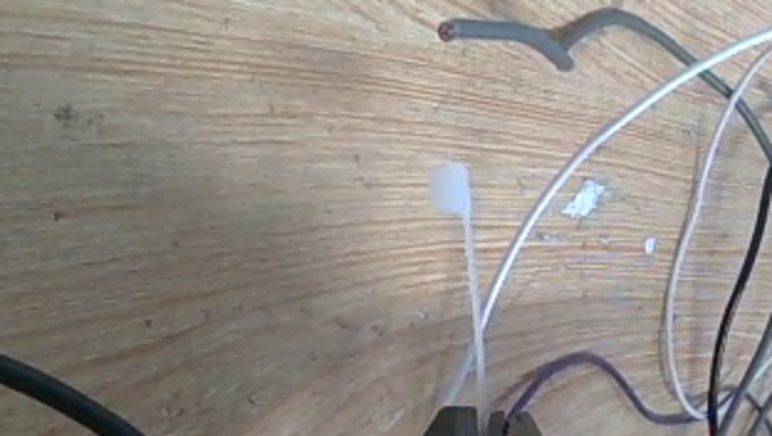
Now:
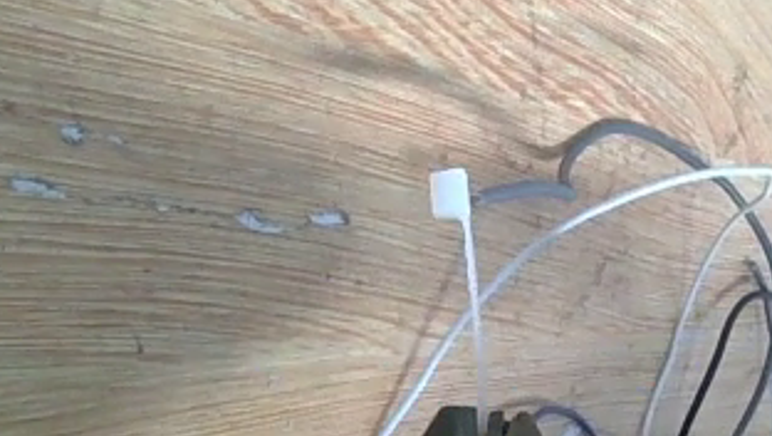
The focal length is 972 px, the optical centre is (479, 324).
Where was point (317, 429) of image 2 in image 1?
[288, 98]
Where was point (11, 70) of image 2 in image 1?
out of view
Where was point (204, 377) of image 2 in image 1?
out of view
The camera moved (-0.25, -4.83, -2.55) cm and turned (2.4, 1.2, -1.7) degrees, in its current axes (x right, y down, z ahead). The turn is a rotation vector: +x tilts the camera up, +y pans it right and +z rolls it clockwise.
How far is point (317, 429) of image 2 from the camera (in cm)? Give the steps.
Match in image 1: (288, 98)
Lens distortion: small
With the camera's turn undone = (288, 98) rotated by (-2.4, -1.2, 1.7) degrees = (275, 134)
Parallax in y = 134 − 429 = -295 px
Pixels from centre = 134 − 324 = -190 px
Depth = (focal length × move down − pixels from centre × move ahead) / parallax = (972 × (-4.83) − (-190) × (-2.55)) / (-295) = (-4694.76 − 484.5) / (-295) = -5179.26 / (-295) = 17.6 cm
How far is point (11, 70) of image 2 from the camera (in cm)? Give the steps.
Match in image 1: out of view, so can't triangulate
Depth ≈ 12.1 cm
